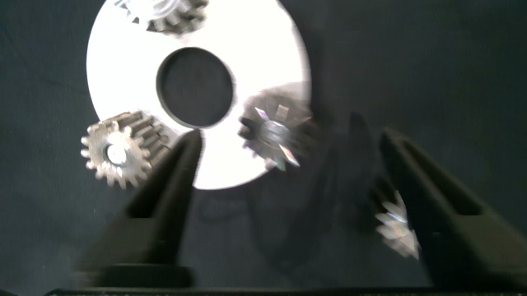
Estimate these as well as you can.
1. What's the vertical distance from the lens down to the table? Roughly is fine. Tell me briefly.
The camera is at 0.17 metres.
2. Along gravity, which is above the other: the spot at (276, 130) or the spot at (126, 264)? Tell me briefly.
The spot at (126, 264) is higher.
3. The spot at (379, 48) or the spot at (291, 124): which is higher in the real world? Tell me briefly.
The spot at (291, 124) is higher.
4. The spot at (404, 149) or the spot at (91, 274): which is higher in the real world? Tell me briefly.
The spot at (91, 274) is higher.
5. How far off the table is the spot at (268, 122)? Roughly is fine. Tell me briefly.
Its height is 0.03 metres.
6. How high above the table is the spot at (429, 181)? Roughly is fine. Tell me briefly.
Its height is 0.08 metres.
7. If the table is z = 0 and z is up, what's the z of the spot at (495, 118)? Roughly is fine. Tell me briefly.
Its height is 0.00 metres.
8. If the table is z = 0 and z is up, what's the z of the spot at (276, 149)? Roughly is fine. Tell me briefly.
Its height is 0.03 metres.
